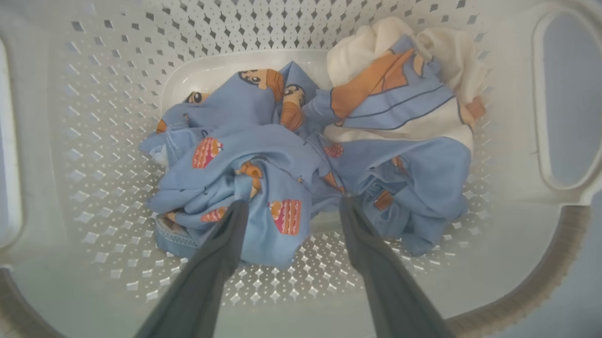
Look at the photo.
- Distance (the clothes at <291, 169>, the surface at <541, 63>): 14.6 centimeters
- range to the clothes at <291, 169>: 12.4 centimeters
- viewer distance to the surface at <58, 130>: 12.2 centimeters
- the surface at <464, 52> z distance from camera: 14.6 centimeters
- camera distance the surface at <383, 202> minus the surface at <303, 220>: 4.1 centimeters
- the surface at <234, 171> distance to camera: 12.8 centimeters
